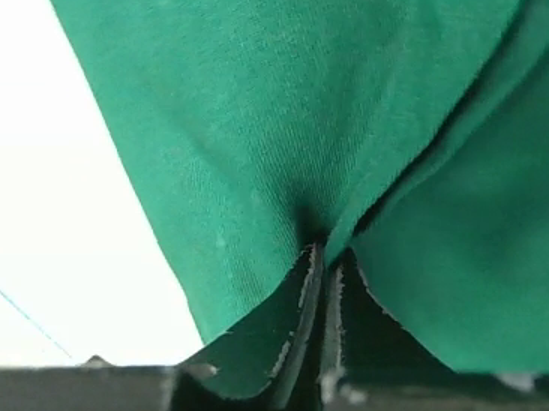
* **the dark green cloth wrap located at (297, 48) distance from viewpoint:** 6 in.
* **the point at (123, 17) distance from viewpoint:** 7 in.
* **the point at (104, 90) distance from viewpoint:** 8 in.
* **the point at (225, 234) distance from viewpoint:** 7 in.
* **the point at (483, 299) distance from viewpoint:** 6 in.
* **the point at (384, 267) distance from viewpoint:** 6 in.
